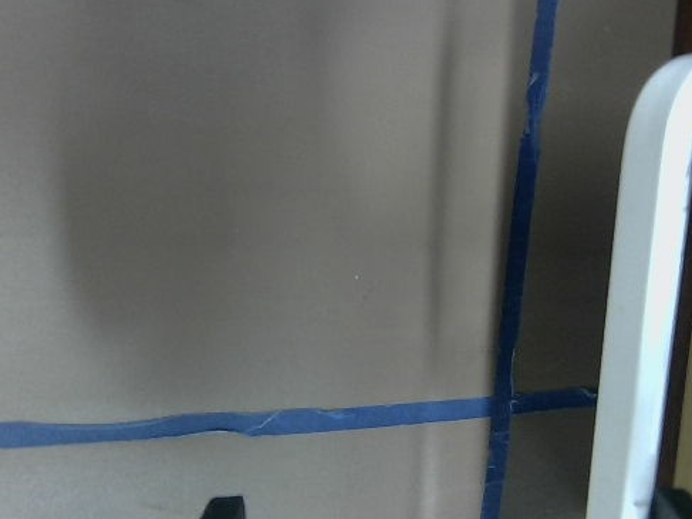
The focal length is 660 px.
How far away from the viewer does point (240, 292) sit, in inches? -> 10.3
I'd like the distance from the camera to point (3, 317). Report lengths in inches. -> 9.4
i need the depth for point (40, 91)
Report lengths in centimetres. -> 23.0
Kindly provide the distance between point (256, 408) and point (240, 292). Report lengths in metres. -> 0.049
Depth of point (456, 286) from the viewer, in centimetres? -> 28.7
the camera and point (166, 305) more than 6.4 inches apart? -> yes
